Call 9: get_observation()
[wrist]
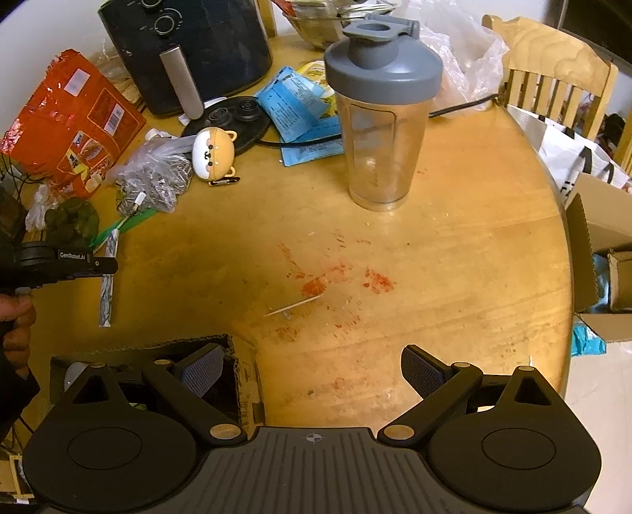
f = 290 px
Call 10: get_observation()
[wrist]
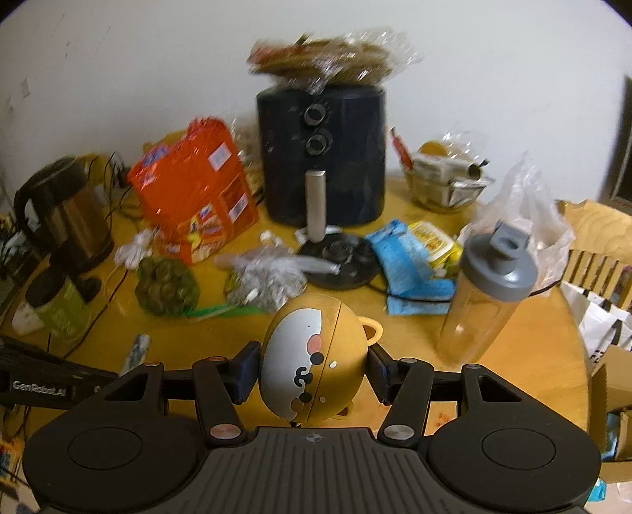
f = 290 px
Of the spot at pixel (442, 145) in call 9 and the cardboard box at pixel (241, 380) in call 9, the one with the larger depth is the spot at pixel (442, 145) in call 9.
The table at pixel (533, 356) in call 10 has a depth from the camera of 34.7 cm.
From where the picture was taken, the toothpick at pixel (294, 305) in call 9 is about 28.5 cm away.
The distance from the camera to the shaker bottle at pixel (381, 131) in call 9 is 20.5 cm.
